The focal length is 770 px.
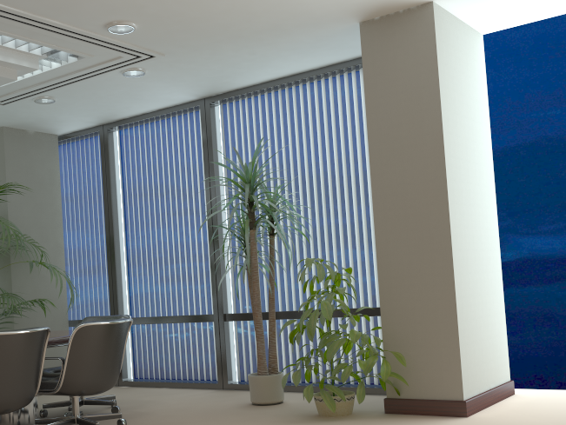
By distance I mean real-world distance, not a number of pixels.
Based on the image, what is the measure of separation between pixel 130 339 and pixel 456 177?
448 centimetres

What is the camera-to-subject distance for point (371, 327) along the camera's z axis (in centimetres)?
703

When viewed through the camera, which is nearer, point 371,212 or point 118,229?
point 371,212

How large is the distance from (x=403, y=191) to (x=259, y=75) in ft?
7.23

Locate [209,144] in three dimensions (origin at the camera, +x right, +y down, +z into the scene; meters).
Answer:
(-0.77, -0.70, 8.00)

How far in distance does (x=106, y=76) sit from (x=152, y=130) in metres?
1.68

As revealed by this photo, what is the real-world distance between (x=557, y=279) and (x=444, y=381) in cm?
2663

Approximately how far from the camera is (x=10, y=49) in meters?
6.03

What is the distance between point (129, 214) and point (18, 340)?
408 cm

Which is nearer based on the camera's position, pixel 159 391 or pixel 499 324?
pixel 499 324

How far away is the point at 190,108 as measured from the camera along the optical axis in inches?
322

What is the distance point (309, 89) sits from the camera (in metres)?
7.47

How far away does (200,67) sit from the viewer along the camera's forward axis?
697cm

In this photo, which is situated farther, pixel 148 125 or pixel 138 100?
pixel 148 125

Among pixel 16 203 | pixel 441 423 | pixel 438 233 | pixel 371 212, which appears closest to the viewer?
pixel 441 423

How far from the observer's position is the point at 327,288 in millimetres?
6105

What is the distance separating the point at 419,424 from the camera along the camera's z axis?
211 inches

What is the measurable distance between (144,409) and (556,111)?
90.8 feet

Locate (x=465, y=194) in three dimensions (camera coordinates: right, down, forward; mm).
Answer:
(1390, -134, 6008)

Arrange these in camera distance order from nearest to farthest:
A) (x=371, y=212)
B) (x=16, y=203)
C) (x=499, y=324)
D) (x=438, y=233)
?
(x=438, y=233) < (x=499, y=324) < (x=371, y=212) < (x=16, y=203)

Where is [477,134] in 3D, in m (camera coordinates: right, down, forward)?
(1.57, -0.63, 6.38)

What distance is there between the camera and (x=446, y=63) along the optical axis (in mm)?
5940

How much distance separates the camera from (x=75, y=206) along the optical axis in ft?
30.5
